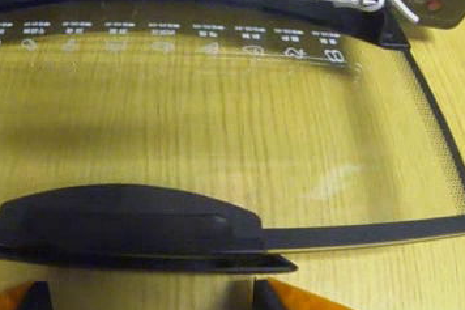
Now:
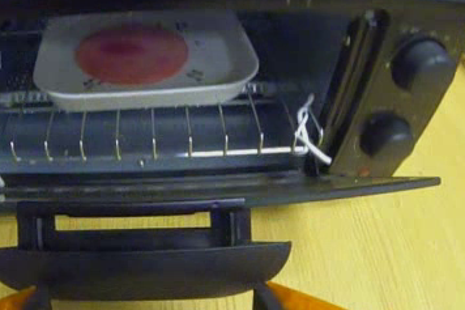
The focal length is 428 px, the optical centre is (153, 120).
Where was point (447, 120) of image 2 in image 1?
out of view
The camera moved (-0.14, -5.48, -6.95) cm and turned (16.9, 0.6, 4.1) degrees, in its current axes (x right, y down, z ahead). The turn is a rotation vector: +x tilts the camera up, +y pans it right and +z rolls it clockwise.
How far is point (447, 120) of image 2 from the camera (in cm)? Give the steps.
Match in image 1: out of view, so can't triangulate
Depth by eye ≈ 35.2 cm
